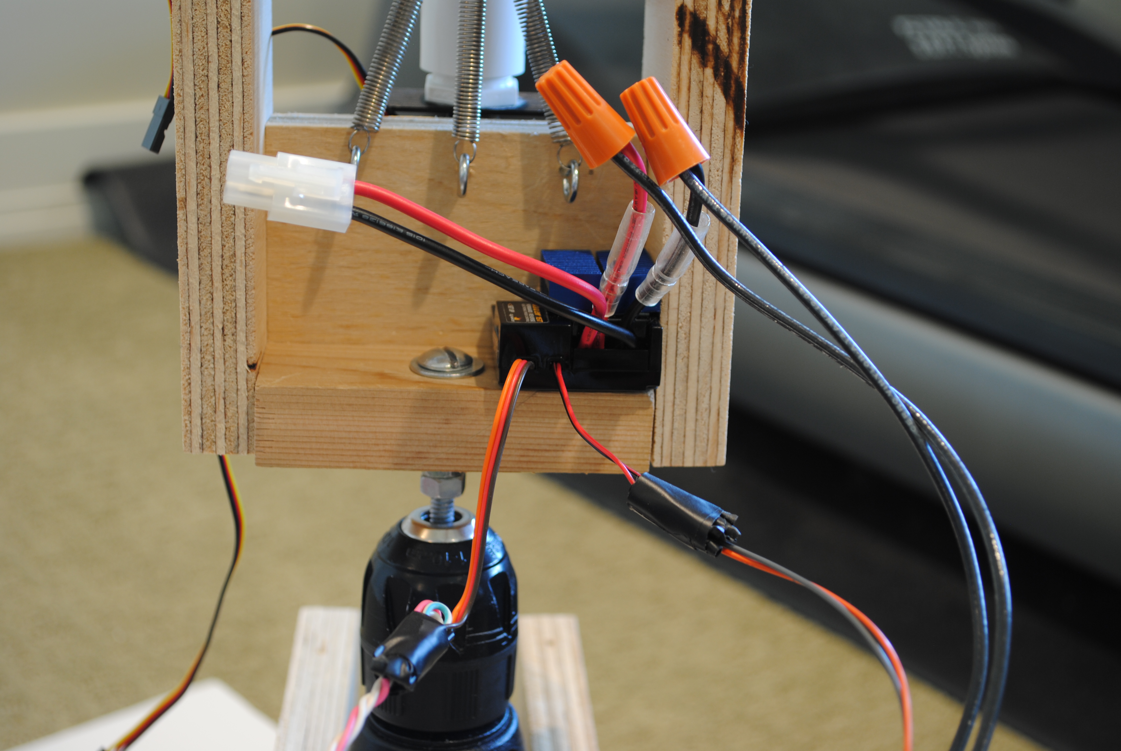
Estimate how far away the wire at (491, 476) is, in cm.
44.4
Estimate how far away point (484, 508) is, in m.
0.44
